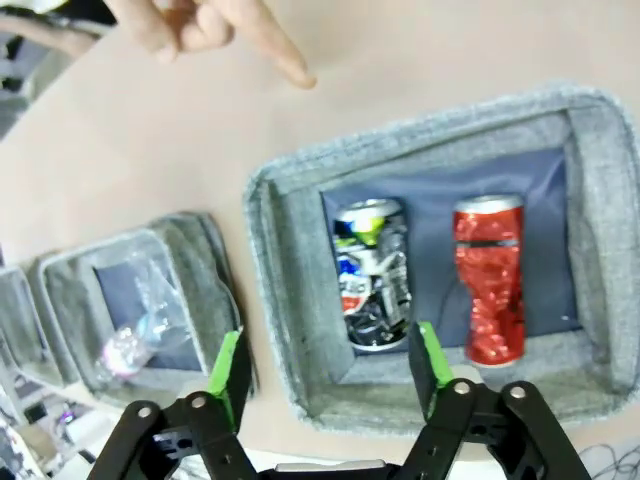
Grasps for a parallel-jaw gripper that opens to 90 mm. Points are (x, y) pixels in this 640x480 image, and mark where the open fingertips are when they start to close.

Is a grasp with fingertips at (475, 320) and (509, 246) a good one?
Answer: No

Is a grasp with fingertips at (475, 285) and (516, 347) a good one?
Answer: No

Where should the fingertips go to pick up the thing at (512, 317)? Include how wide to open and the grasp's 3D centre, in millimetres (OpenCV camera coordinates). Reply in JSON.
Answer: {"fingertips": [[445, 281], [532, 275]], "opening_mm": 71, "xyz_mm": [134, 24, 266]}

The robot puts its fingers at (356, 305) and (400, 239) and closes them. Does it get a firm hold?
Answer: No

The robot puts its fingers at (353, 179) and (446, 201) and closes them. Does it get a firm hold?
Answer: No

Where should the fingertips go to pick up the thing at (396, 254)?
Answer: [[337, 273], [420, 274]]

